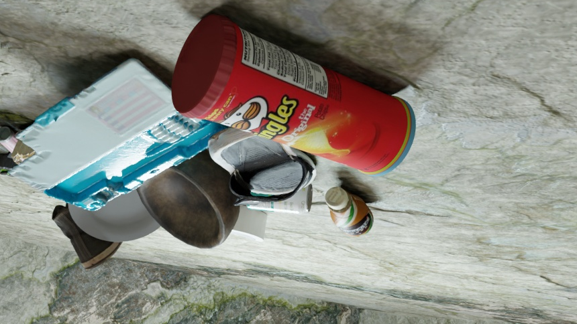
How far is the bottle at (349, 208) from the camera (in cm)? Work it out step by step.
Opposite edges: (327, 190), (367, 231)
Actual size across the view ≈ 9.1 cm
Size in pixels = √((367 - 327)² + (231 - 190)²) = 57 px
Focal length ≈ 620 px
Distance = focal length · actual size / size in pixels = 620 · 9.1 / 57 = 99.0 cm
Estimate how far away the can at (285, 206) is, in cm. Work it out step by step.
Opposite edges: (247, 207), (312, 187)
Actual size across the view ≈ 10.6 cm
Size in pixels = √((312 - 247)² + (207 - 187)²) = 68 px
Distance = focal length · actual size / size in pixels = 620 · 10.6 / 68 = 96.6 cm
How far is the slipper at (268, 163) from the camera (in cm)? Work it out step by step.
Opposite edges: (208, 151), (311, 188)
Actual size across the view ≈ 14.0 cm
Size in pixels = √((311 - 208)² + (188 - 151)²) = 109 px
Distance = focal length · actual size / size in pixels = 620 · 14.0 / 109 = 79.6 cm
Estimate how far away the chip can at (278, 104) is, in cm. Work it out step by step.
Opposite edges: (180, 52), (405, 156)
Actual size across the view ≈ 22.2 cm
Size in pixels = √((405 - 180)² + (156 - 52)²) = 248 px
Distance = focal length · actual size / size in pixels = 620 · 22.2 / 248 = 55.5 cm
